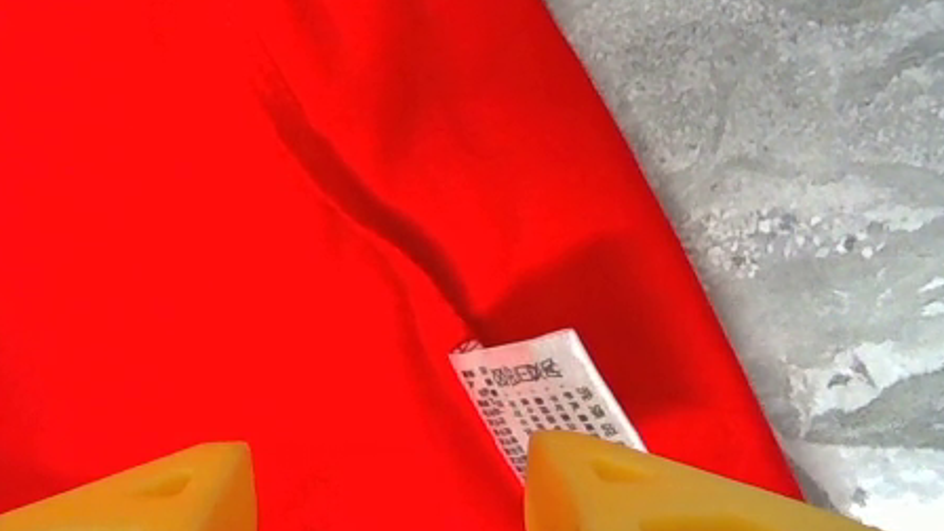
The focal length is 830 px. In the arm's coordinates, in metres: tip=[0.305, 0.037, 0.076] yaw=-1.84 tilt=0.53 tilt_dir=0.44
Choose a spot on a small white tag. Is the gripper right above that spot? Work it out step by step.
Small white tag: pixel (534, 384)
Spot straight below the gripper: (494, 355)
Error right in the image ≈ 0.007 m
Error up in the image ≈ -0.003 m
Image right, in the arm's axes = (cos(yaw), sin(yaw)) = (cos(-1.84), sin(-1.84)) = (-0.266, -0.964)
Image up, in the arm's axes = (-sin(yaw), cos(yaw)) = (0.964, -0.266)
Move = error right · image right + error up · image up = 0.007 · (-0.266, -0.964) + (-0.003) · (0.964, -0.266) = (-0.005, -0.006) m
Goal = tip + move = (0.305, 0.037) + (-0.005, -0.006) = (0.300, 0.031) m
Distance to move = √((-0.005)² + (-0.006)²) = 0.008 m
Lined up (within 0.02 m)? 0.008 < 0.02, so yes
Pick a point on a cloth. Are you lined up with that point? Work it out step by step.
Cloth: pixel (150, 108)
Spot straight below the gripper: (494, 355)
Error right in the image ≈ -0.073 m
Error up in the image ≈ 0.044 m
Image right, in the arm's axes = (cos(yaw), sin(yaw)) = (cos(-1.84), sin(-1.84)) = (-0.266, -0.964)
Image up, in the arm's axes = (-sin(yaw), cos(yaw)) = (0.964, -0.266)
Move = error right · image right + error up · image up = -0.073 · (-0.266, -0.964) + 0.044 · (0.964, -0.266) = (0.062, 0.059) m
Goal = tip + move = (0.305, 0.037) + (0.062, 0.059) = (0.367, 0.096) m
Distance to move = √(0.062² + 0.059²) = 0.086 m
Lined up (within 0.02 m)? 0.086 ≥ 0.02, so no
